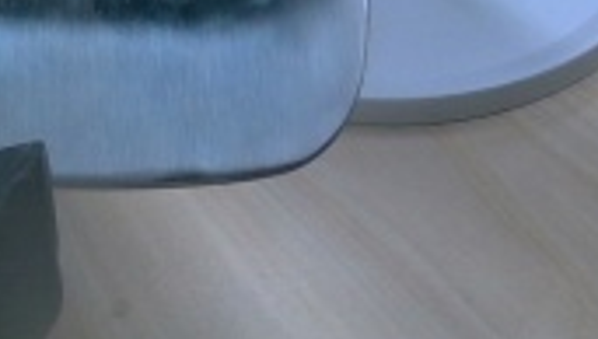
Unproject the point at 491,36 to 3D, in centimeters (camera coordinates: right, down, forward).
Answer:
(7.0, -4.8, 27.2)

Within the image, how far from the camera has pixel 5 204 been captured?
0.080m

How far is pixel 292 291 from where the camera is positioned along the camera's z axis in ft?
0.747

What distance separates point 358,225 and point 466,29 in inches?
3.52

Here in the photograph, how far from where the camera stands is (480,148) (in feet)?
0.826

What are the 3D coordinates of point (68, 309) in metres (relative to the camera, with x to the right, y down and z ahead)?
(-0.070, 0.042, 0.236)

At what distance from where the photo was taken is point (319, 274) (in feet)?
0.754

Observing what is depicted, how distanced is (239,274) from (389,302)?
0.047 meters

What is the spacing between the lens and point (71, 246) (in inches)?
9.96

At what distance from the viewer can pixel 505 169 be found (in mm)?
245

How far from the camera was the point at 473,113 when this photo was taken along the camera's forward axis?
259 millimetres

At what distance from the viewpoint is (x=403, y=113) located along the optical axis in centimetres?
26.0

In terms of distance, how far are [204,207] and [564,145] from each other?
121mm

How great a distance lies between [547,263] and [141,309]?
0.395 ft

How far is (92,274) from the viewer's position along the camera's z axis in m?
0.243

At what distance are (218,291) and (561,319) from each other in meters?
0.099

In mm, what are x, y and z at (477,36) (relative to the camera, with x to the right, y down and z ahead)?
(65, -49, 274)
